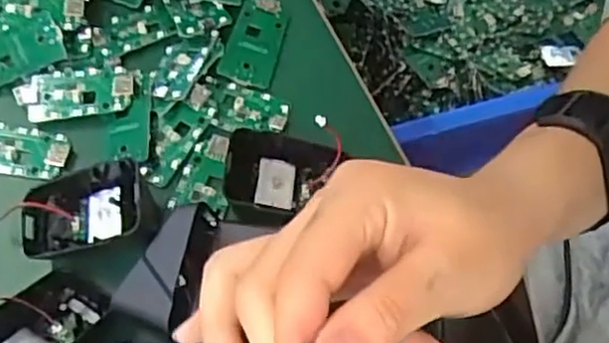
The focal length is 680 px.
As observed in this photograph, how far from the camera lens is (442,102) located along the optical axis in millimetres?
744

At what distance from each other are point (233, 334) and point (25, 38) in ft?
0.90

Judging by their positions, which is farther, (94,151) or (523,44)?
(523,44)

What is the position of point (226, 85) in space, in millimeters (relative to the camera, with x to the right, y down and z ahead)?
(-47, -51, 416)

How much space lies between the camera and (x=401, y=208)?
227 mm

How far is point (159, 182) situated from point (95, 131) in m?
0.05

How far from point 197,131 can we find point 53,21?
0.383ft

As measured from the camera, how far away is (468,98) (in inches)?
28.49

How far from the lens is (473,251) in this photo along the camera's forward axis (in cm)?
23.9

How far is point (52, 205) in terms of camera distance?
0.36 m

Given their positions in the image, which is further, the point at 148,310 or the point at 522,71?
the point at 522,71

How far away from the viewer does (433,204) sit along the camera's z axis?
232 mm

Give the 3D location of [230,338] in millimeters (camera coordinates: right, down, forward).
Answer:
(-25, 56, 228)

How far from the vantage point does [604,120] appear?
30.7 cm

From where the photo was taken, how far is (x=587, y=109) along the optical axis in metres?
0.31

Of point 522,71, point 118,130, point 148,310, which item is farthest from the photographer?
point 522,71

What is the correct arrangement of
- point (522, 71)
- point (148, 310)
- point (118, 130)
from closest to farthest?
point (148, 310) < point (118, 130) < point (522, 71)

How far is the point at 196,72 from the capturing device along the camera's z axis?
41.1cm

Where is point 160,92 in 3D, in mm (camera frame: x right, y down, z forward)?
(-84, -46, 405)

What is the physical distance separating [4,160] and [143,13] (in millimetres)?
126

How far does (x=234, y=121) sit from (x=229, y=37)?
0.06 metres

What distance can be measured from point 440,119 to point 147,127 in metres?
0.36

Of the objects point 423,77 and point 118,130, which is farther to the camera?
point 423,77
